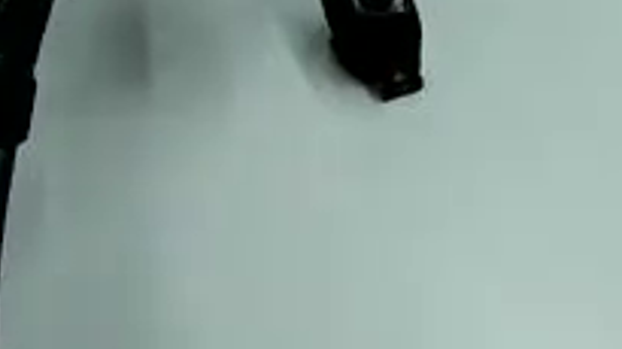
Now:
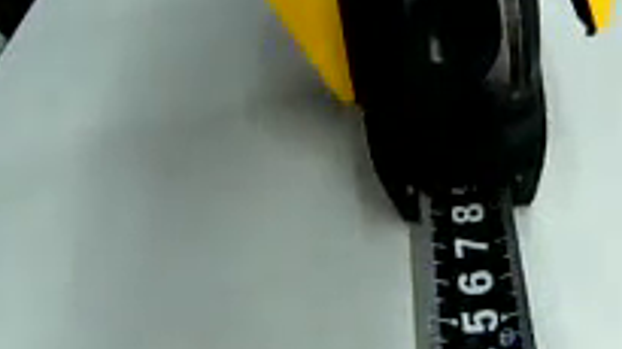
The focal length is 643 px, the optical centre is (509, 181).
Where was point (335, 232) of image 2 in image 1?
[311, 99]
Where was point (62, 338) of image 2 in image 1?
[166, 182]
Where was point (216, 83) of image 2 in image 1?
[214, 62]
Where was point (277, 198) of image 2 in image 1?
[275, 95]
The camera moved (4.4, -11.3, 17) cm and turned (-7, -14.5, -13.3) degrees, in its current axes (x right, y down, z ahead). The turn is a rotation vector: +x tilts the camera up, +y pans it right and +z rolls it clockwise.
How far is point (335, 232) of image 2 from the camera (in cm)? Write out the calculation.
In image 1: (311, 99)
Lens distortion: too large to triangulate
Depth by eye ≈ 17.0 cm
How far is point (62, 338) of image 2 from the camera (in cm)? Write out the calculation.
In image 1: (166, 182)
Lens distortion: too large to triangulate
Depth by eye ≈ 15.0 cm
